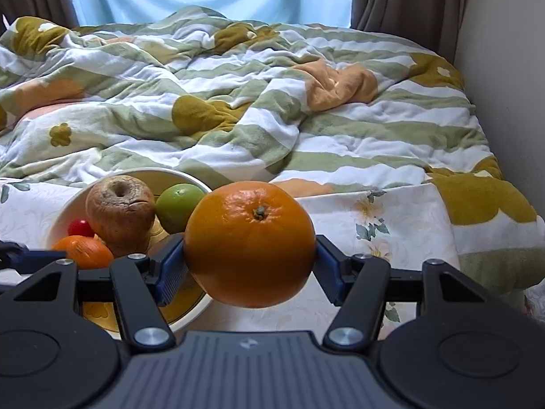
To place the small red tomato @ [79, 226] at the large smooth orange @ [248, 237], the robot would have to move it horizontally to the right in the image.
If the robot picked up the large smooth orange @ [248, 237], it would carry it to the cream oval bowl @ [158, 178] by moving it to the left in the frame.
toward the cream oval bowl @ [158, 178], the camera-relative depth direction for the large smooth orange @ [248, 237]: farther
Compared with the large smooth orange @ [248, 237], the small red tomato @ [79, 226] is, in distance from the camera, farther.
